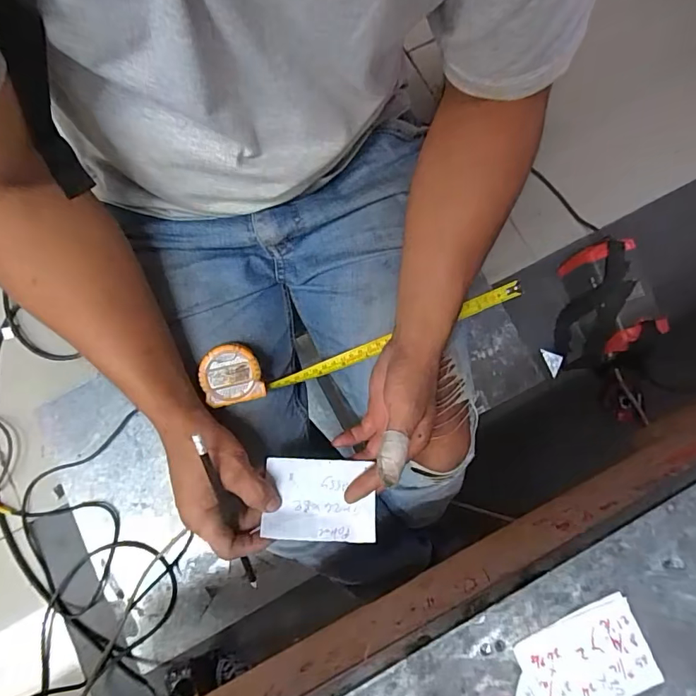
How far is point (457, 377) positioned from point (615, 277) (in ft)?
1.995

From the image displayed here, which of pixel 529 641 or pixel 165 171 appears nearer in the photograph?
pixel 529 641

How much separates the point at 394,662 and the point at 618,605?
14.1 cm

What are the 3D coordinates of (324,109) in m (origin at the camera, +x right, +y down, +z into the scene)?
(-0.018, -0.185, 0.355)

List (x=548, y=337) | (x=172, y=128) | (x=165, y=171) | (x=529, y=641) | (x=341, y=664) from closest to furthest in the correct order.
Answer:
(x=529, y=641) → (x=341, y=664) → (x=172, y=128) → (x=165, y=171) → (x=548, y=337)

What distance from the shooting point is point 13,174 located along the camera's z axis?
0.302 meters

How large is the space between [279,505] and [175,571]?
2.033 feet

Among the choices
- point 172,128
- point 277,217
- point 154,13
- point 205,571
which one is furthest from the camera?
point 205,571

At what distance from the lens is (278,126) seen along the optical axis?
357 millimetres

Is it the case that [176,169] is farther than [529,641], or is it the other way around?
[176,169]

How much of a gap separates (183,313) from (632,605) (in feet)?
1.392

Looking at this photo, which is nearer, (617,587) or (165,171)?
(617,587)

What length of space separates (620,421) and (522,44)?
0.866 m

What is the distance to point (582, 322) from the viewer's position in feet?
3.192

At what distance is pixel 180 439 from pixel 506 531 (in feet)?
0.946

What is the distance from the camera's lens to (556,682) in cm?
27.2

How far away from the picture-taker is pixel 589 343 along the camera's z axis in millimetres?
961

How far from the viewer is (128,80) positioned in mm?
294

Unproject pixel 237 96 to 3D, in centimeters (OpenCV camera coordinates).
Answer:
(-7.6, -17.4, 31.8)

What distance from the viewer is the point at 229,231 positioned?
43.8 cm

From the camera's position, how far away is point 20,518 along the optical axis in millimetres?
928

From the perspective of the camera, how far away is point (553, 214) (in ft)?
3.332

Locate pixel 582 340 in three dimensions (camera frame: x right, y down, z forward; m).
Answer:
(0.498, -0.016, 0.978)
